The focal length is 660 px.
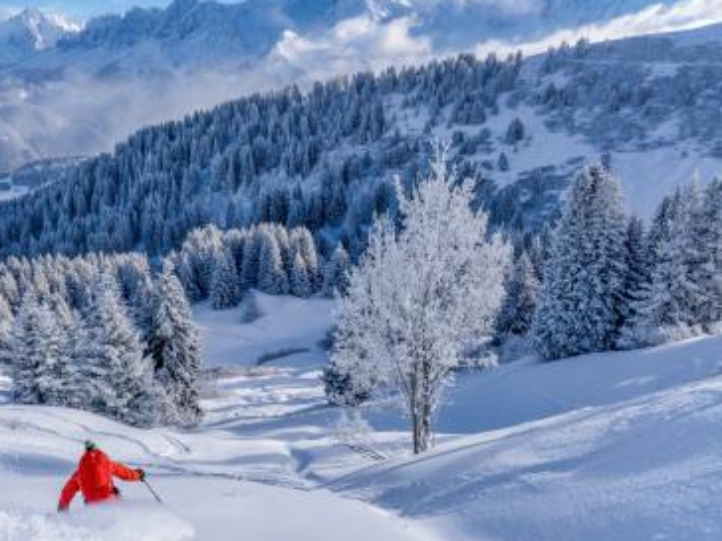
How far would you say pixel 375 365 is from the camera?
18.9 metres

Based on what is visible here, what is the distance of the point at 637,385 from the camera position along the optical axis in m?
27.8

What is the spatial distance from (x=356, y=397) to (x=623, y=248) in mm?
18606

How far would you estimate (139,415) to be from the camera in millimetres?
36879

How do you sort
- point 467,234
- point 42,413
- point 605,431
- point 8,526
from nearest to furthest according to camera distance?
1. point 8,526
2. point 605,431
3. point 467,234
4. point 42,413

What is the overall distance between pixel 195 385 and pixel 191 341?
9.36 feet

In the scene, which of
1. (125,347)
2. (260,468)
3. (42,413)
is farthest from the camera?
(125,347)

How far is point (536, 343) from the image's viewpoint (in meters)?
41.1

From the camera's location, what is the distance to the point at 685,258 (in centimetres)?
3856

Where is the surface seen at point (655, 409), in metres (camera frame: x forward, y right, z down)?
(11.37, 4.95, 2.35)

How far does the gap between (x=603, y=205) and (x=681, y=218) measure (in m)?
4.32

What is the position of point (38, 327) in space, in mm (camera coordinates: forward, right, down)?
(37512, -18721, 3335)

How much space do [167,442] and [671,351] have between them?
23.2m

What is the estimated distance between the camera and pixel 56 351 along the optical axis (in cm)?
3683

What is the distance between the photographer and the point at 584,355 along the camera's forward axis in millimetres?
36809

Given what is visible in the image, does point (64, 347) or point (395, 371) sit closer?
point (395, 371)

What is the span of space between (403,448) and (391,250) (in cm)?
1013

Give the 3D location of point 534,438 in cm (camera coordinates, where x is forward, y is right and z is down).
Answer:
(1239, 321, 314)

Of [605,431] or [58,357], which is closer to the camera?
[605,431]

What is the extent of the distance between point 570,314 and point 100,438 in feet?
87.9

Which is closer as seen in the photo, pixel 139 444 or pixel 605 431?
pixel 605 431

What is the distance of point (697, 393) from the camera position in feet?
37.2

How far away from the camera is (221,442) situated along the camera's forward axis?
105 feet
